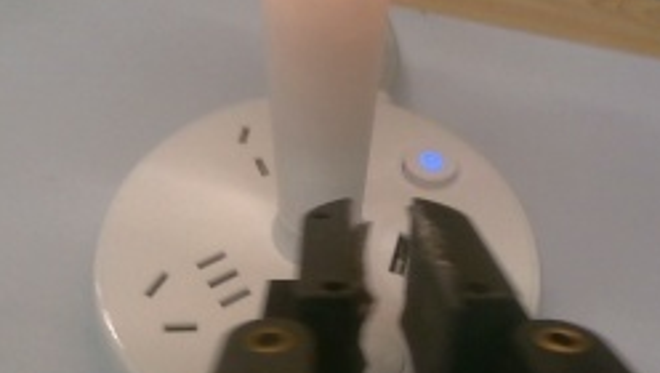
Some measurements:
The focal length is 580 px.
**Range to the surface at (443, 366)? Measure in centimeters. Answer in JSON.**
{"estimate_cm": 7.9}

**distance camera the small blue light at (435, 163)
Measure in centimeters. Answer in JSON.**
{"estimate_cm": 16.7}

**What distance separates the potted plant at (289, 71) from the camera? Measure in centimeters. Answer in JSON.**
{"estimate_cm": null}

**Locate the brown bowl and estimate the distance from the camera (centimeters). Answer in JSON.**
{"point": null, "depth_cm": null}

